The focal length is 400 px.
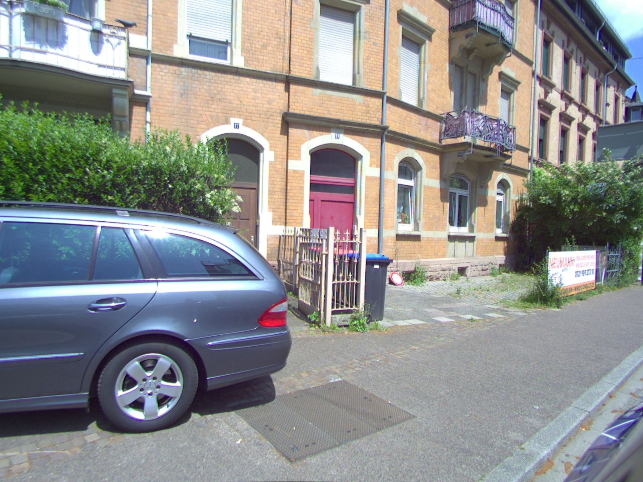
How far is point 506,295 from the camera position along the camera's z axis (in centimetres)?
989

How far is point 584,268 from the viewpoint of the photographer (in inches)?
407

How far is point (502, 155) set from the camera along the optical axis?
13386 mm

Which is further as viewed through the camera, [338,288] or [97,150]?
[338,288]

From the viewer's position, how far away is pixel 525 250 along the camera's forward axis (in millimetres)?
16156

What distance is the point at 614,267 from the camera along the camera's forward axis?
13.0 metres

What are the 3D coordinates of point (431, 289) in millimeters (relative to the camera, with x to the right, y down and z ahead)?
(2707, 1148, 10092)

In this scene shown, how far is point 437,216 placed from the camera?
488 inches

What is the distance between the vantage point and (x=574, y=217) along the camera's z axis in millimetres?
15311

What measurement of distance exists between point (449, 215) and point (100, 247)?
11.7m

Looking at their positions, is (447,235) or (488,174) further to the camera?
(488,174)

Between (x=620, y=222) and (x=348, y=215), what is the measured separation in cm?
933

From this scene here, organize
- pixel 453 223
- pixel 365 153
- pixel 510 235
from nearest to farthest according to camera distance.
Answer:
1. pixel 365 153
2. pixel 453 223
3. pixel 510 235

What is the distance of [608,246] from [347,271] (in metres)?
12.0

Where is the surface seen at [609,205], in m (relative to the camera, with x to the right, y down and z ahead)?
(9.34, -1.11, 13.71)

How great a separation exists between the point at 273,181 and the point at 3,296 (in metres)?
7.13

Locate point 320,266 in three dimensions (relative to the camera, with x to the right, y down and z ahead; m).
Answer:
(-0.01, 0.36, 5.92)

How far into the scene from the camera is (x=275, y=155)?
9196 millimetres

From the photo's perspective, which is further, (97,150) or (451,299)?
(451,299)

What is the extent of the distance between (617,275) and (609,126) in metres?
5.31

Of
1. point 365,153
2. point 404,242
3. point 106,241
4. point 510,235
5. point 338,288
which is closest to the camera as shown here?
point 106,241

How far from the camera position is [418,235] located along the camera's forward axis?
38.3 ft

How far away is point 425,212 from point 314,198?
12.8ft
